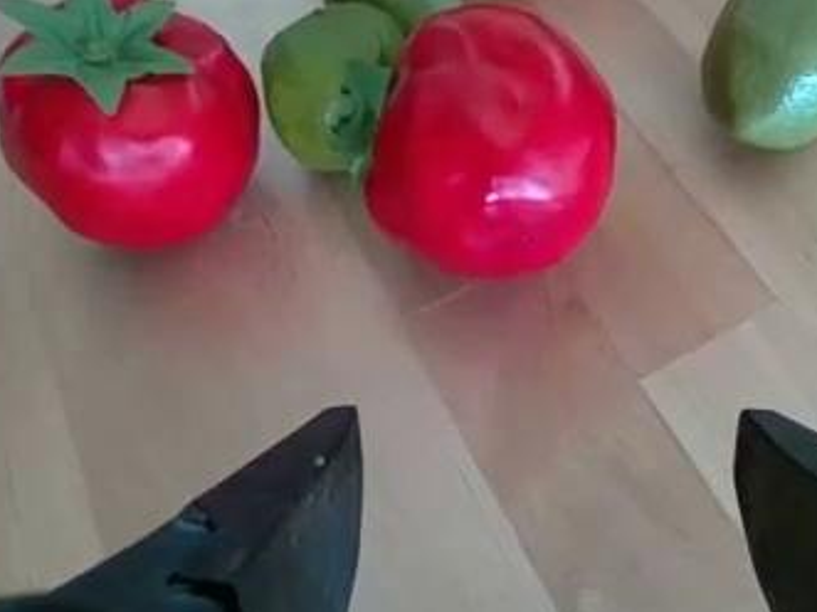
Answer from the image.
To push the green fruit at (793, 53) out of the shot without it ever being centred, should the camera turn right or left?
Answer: Left
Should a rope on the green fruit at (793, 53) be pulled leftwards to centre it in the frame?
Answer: Yes
